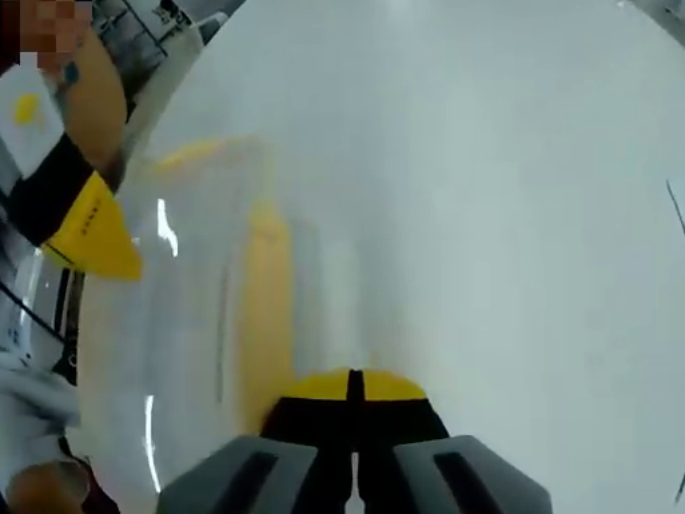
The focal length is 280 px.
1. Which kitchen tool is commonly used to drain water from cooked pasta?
a colander
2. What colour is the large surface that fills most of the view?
The large surface is white.
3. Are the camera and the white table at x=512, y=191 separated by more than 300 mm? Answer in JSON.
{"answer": false}
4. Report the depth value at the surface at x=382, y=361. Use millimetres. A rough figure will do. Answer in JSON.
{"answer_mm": 138}
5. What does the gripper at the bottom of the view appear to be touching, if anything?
a long yellow strip
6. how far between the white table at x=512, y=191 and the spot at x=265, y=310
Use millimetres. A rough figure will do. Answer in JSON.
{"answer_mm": 169}
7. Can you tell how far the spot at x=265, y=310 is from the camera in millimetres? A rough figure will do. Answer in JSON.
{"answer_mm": 168}
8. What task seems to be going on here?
handling a clear plastic container
